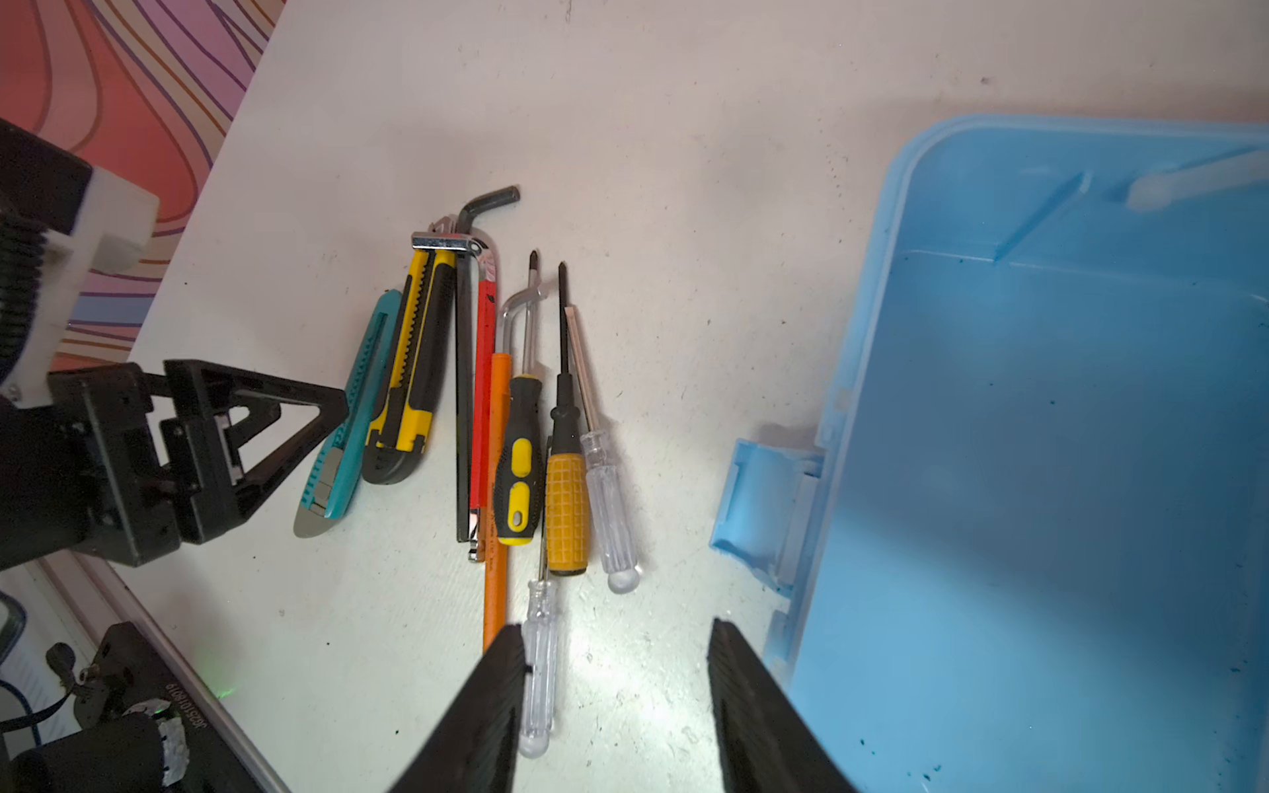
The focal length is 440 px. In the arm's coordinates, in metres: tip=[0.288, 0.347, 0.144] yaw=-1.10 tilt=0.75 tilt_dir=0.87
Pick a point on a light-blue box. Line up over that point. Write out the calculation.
Light-blue box: at (1030, 480)
Spot straight below the gripper: (695, 564)
Error right in the picture ≈ 0.135 m
Error up in the picture ≈ 0.036 m
Picture right, in the arm's axes = (cos(yaw), sin(yaw)) = (cos(-1.10), sin(-1.10)) = (0.454, -0.891)
Picture up, in the arm's axes = (-sin(yaw), cos(yaw)) = (0.891, 0.454)
Move = error right × picture right + error up × picture up = 0.135 × (0.454, -0.891) + 0.036 × (0.891, 0.454) = (0.093, -0.104) m
Target = tip + move = (0.288, 0.347) + (0.093, -0.104) = (0.381, 0.243) m
Length of the move = √(0.093² + (-0.104)²) = 0.140 m
Already lined up (within 0.02 m)? 0.140 ≥ 0.02, so no
